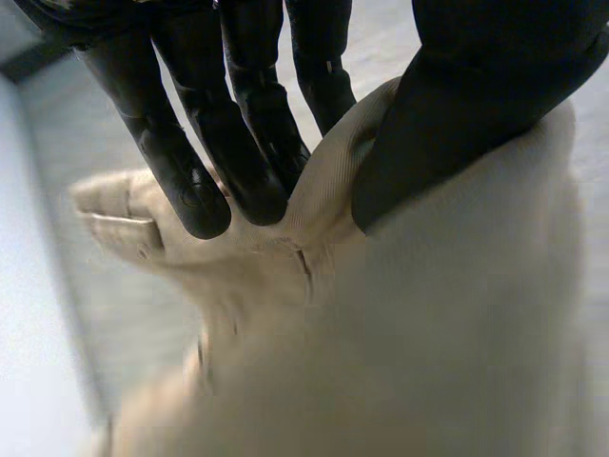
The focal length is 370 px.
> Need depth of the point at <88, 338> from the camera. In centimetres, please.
71.7cm
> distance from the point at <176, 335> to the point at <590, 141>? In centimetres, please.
82.4cm
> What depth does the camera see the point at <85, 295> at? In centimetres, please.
76.1cm
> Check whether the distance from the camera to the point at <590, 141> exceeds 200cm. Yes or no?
no
